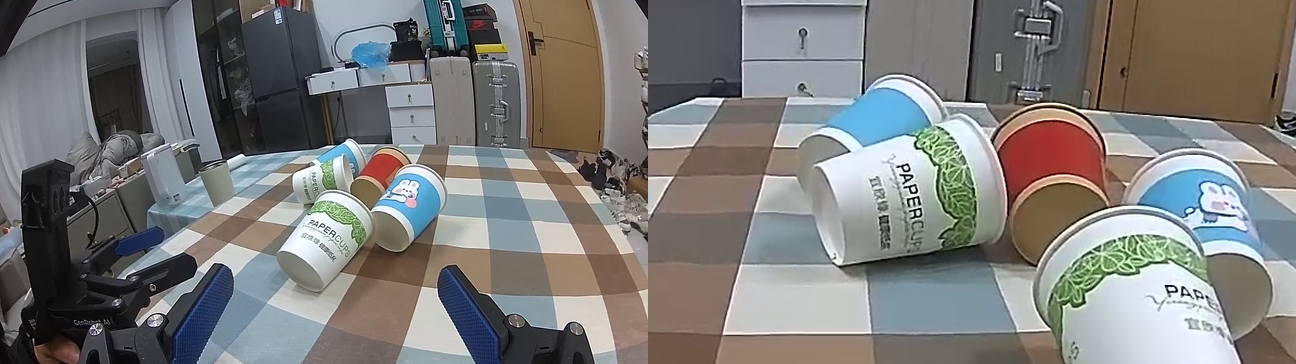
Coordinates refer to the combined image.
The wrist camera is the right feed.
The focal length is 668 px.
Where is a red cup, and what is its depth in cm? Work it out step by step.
Pixel: (1057, 181)
Edges: (1007, 189), (1105, 171)
Size in the image = sqrt((1105 - 1007)^2 + (189 - 171)^2) = 100 px
Real size: about 5.8 cm
Depth = focal length * real size / size in the image = 668 * 5.8 / 100 = 38.7 cm
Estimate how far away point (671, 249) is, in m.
0.361
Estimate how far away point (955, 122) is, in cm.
36.8
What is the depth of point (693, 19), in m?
2.150
